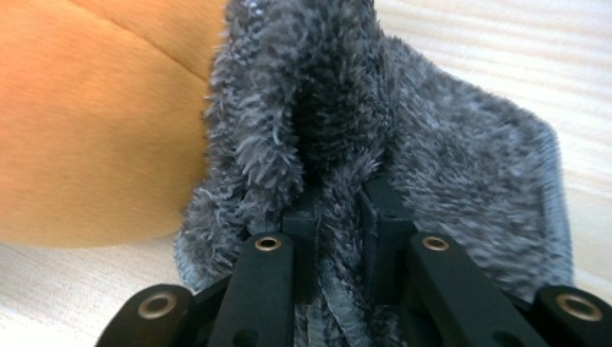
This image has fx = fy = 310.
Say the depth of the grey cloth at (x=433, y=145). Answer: Roughly 10.9 centimetres.
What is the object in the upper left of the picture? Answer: It is a rounded, orange, fabric-covered object with a seam, like a soft toy or cushion.
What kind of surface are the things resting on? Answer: They are resting on a pale surface with a light wood grain.
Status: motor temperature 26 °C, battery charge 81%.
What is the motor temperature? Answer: The motor temperature is 26 °C.
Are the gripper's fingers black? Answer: Yes, the gripper's fingers are black.
